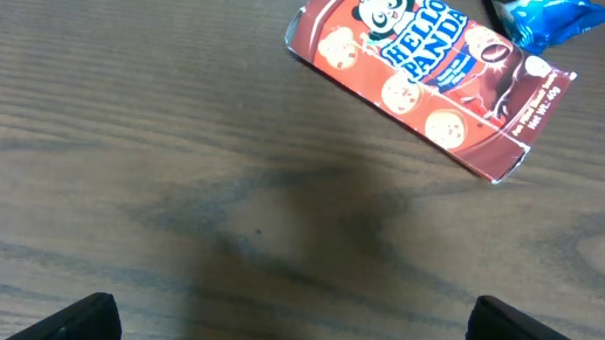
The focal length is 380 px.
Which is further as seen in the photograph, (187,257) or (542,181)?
(542,181)

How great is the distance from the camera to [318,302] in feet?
0.621

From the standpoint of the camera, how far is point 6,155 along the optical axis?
0.207 m

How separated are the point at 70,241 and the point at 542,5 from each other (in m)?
0.298

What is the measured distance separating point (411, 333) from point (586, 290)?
0.098 m

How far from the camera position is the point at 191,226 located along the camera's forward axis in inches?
7.86

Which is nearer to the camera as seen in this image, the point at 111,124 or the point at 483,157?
the point at 483,157

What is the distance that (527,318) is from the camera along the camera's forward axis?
0.078 meters

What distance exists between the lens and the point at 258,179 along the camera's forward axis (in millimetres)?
213

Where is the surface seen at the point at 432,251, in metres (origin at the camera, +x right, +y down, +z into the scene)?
(0.069, 0.044, 0.203)

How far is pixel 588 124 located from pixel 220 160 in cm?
22.8

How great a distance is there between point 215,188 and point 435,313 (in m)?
0.132

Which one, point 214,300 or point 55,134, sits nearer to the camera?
point 214,300

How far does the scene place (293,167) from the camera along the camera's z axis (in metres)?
0.217

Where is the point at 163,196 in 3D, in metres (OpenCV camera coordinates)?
(-0.076, 0.015, 0.205)

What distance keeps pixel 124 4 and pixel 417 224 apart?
236mm

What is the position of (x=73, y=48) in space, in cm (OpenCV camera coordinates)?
(-14.6, -7.8, 23.8)

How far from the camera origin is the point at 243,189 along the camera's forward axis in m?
0.210

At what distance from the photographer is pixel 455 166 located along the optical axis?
0.734 feet

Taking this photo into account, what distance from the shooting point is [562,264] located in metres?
0.205

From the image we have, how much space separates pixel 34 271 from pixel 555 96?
0.279 metres
